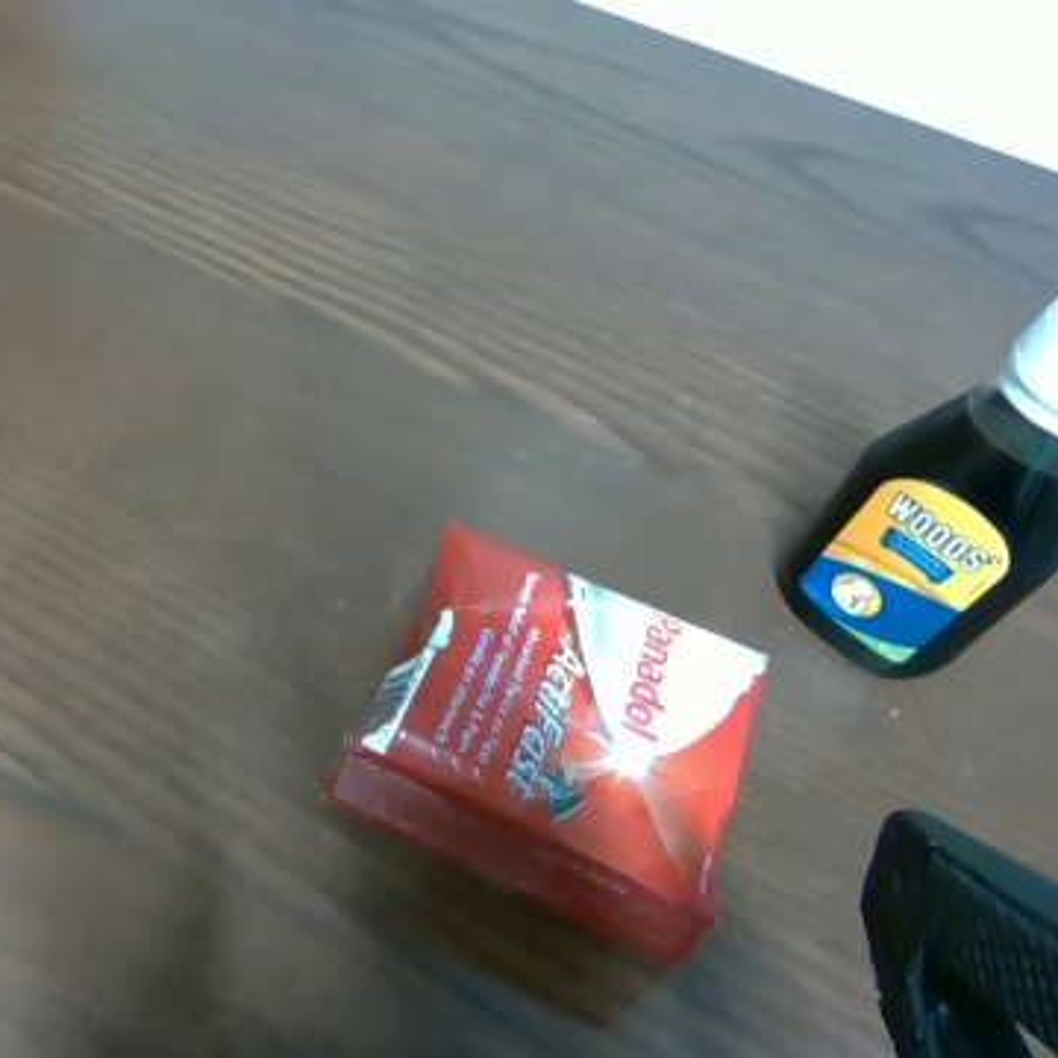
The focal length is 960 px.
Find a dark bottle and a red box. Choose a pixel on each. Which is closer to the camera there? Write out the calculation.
Dark bottle: at (936, 542), depth ~ 23.4 cm
Red box: at (545, 747), depth ~ 20.4 cm
Compare the depths: 20.4 < 23.4
Closer to the camera: red box
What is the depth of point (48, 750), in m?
0.221
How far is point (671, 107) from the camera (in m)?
0.478
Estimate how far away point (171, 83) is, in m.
0.416
